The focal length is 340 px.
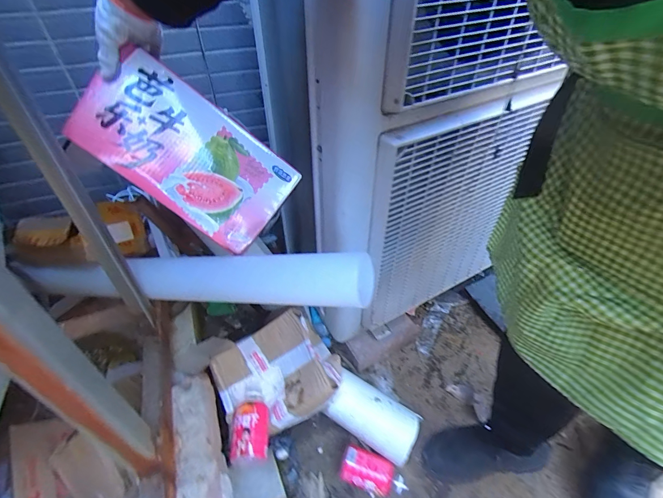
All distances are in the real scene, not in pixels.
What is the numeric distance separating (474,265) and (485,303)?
0.493 ft

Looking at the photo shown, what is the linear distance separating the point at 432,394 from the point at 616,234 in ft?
2.139

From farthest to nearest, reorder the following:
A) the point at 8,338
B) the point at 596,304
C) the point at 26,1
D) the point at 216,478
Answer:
the point at 26,1
the point at 216,478
the point at 596,304
the point at 8,338

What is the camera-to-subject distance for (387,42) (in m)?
0.429

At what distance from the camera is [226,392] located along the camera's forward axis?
2.253 ft

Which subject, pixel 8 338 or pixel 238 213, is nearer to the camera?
pixel 8 338

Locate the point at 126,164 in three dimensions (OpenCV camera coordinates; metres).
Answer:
(-0.316, -0.130, 0.523)

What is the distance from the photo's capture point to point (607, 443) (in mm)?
758

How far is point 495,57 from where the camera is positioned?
0.512 meters

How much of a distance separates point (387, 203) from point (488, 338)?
0.640 m

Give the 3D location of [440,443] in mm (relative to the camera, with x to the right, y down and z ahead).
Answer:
(241, 430, 748)

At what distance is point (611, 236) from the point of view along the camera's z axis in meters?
0.363

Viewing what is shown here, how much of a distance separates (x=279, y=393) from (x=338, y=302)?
32.1 cm

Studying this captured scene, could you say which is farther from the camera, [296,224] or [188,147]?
[296,224]

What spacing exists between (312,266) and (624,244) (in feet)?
1.269

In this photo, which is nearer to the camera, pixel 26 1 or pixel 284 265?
pixel 284 265

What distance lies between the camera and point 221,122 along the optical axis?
0.574 metres

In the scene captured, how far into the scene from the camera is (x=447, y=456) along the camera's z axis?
2.305 ft

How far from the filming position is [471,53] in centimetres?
48.6

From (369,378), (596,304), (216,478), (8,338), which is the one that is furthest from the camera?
(369,378)

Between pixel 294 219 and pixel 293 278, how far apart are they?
337 millimetres

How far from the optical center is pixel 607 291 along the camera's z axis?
1.264ft

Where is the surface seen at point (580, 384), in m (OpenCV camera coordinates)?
(0.327, 0.177, 0.445)
